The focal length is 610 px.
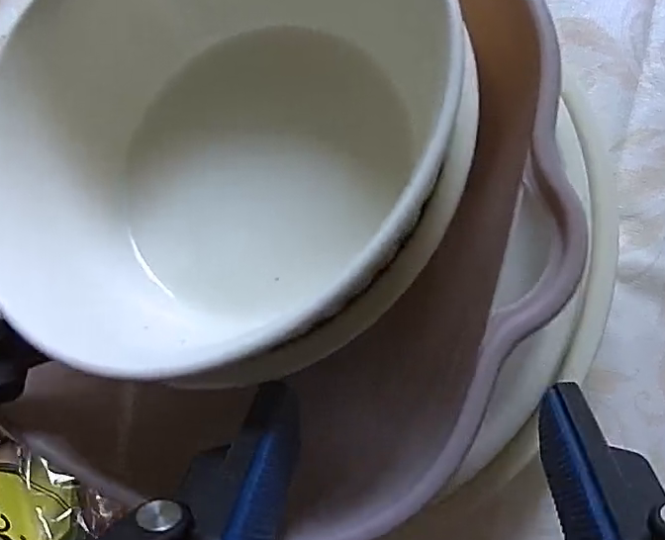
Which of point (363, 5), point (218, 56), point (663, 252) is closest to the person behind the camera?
point (363, 5)

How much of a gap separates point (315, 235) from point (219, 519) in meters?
0.066

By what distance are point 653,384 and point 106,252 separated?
0.157 m

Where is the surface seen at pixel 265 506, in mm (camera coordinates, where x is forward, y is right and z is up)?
(91, -11, -38)

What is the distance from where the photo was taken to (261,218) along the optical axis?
0.134 m

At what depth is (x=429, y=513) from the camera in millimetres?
174

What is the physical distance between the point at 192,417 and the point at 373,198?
0.201ft

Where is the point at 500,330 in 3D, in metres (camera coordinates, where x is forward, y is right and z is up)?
(0.099, 0.028, -0.010)

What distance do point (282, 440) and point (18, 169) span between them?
0.081m

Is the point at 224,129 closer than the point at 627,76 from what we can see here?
Yes

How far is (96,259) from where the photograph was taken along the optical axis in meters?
0.131

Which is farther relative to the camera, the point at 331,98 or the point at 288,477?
the point at 331,98

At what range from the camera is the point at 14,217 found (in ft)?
0.382

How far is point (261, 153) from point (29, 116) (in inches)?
2.20

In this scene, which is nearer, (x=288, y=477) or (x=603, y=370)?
(x=288, y=477)

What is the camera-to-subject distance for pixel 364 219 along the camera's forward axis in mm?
127

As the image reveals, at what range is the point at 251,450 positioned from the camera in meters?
0.096

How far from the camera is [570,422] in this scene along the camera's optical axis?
0.098 meters

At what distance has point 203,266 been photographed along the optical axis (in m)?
0.136

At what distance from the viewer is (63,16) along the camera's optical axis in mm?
121

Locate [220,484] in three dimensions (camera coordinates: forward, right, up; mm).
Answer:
(89, -18, -33)

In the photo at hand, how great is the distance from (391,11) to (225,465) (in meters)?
0.092

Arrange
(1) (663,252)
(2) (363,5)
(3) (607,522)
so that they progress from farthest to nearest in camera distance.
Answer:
(1) (663,252)
(2) (363,5)
(3) (607,522)
